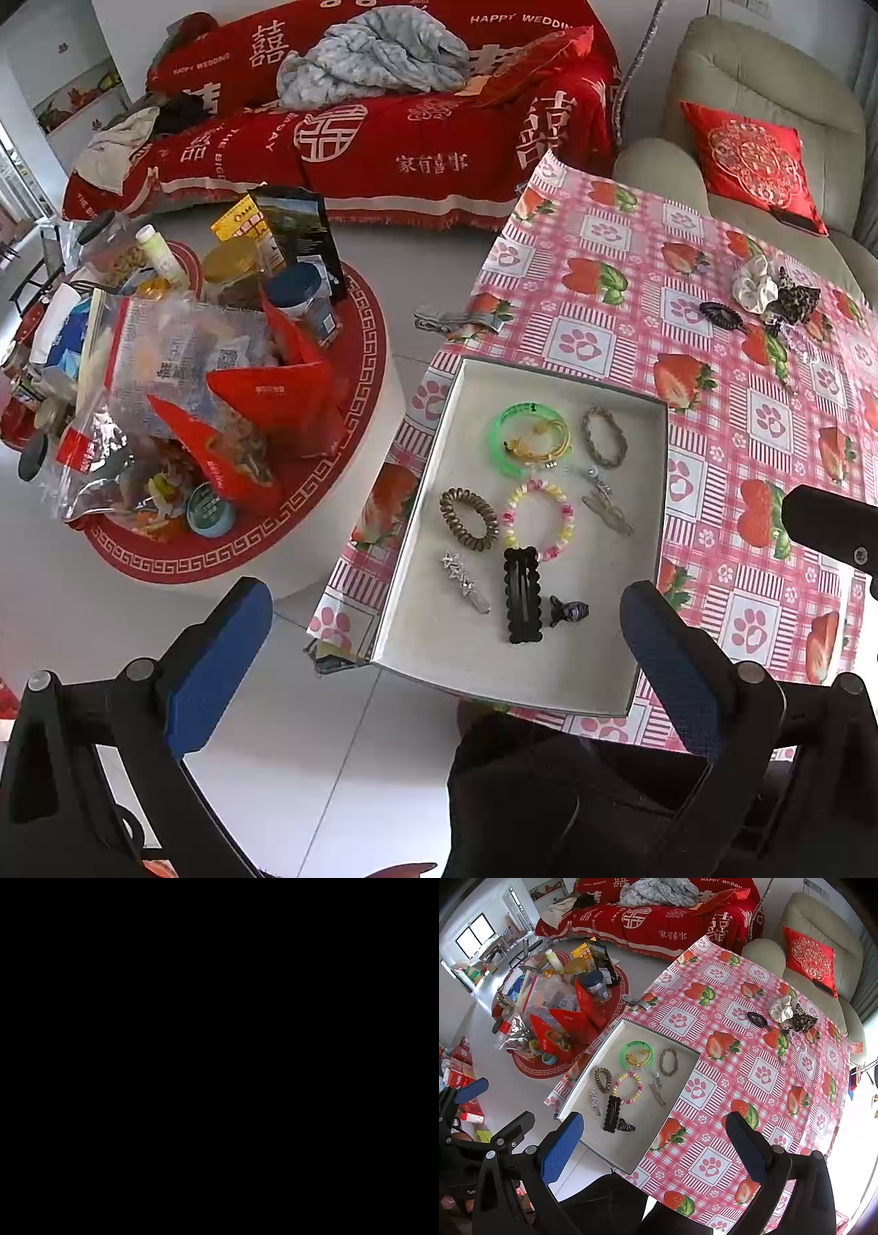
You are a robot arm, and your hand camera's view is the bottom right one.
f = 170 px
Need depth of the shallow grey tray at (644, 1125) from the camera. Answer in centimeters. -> Close to 34 centimeters.
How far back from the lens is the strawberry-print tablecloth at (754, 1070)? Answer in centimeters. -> The strawberry-print tablecloth at (754, 1070) sits about 35 centimeters away.
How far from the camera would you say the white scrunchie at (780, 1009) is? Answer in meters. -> 0.37 meters.
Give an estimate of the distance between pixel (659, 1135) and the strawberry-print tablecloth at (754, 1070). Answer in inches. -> Best guess: 10 inches.
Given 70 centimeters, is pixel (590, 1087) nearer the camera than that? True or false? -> true
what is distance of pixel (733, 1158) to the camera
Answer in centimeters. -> 29 centimeters.
